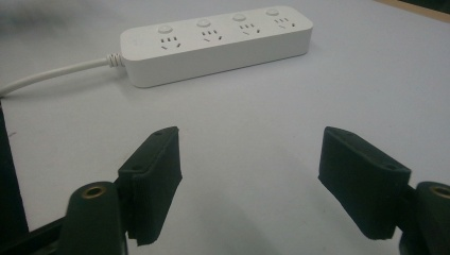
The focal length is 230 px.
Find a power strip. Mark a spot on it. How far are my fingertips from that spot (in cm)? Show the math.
Where the fingertips would meet: at (242, 140), depth ≈ 11.2 cm
Power strip: at (174, 51), depth ≈ 21.2 cm
Ahead = object depth − fingertip depth = 21.2 − 11.2 = 10.0 cm
Right of the fingertips ≈ -5.5 cm
Down from the fingertips ≈ -7.6 cm
Total distance = √(ahead² + right² + down²) = √(10.0² + (-5.5)² + (-7.6)²) = 13.7 cm
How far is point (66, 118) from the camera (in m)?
0.200
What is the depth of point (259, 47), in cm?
23.8
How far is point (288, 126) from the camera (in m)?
0.194
